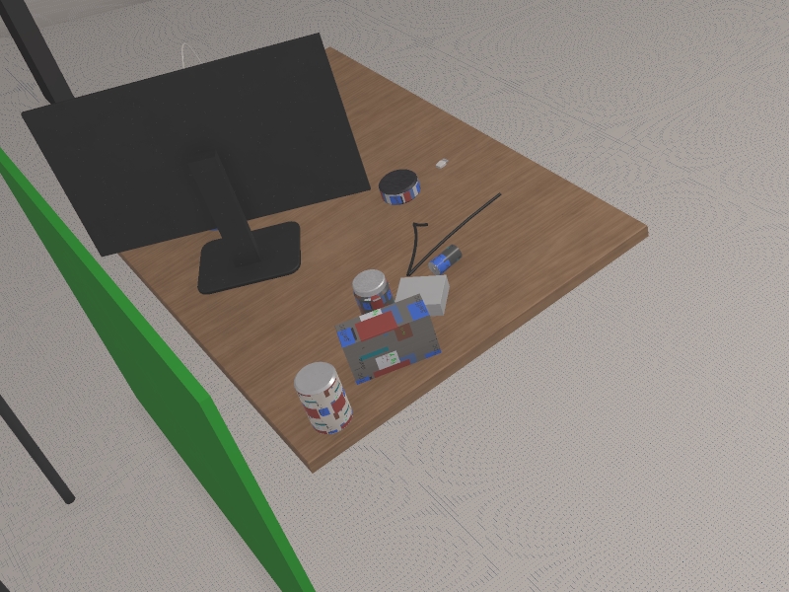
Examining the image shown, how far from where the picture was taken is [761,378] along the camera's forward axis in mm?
2559

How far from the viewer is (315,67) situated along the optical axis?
6.541 ft

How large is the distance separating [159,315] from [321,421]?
1.584 metres

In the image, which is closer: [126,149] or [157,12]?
[126,149]

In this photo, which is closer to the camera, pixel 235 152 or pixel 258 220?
pixel 235 152

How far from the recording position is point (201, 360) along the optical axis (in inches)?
122.06

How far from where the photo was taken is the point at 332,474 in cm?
267.2

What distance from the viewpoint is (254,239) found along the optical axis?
2.241 metres

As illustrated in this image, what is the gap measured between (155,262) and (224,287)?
226mm

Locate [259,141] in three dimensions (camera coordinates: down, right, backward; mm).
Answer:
(-296, -258, -2089)

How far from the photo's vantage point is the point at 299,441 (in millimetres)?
1869

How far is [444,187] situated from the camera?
2294mm

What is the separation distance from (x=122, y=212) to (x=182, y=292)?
0.206 metres

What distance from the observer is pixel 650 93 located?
3.506 metres

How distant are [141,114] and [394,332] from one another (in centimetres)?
63.6

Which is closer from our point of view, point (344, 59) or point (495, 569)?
point (495, 569)

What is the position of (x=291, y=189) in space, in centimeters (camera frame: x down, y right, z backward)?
(-21.1, -20.5, -216.9)

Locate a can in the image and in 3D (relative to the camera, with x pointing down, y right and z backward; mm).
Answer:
[323, 398], at (168, -116, -1800)
